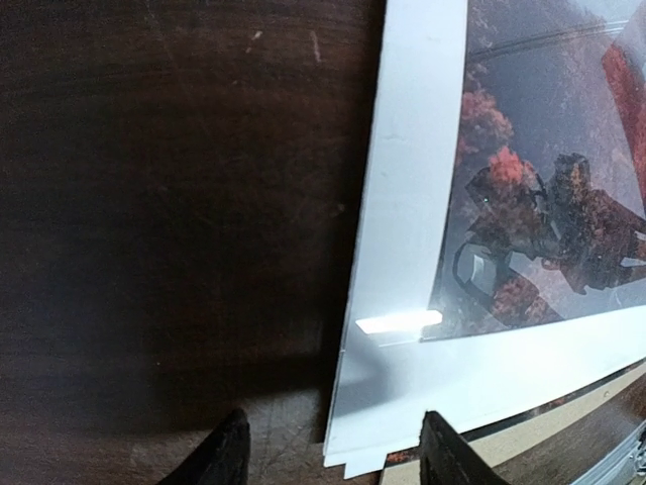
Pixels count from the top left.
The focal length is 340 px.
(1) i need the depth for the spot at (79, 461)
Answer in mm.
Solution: 84 millimetres or so.
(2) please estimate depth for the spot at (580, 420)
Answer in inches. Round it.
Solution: The camera is 7 inches from the spot at (580, 420).
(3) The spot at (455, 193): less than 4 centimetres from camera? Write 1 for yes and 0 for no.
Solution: 0
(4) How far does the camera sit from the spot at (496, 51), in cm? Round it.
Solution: 8 centimetres, roughly.
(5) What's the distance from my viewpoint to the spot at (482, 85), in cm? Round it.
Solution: The depth is 9 centimetres.
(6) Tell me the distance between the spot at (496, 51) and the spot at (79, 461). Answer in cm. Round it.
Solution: Just about 20 centimetres.
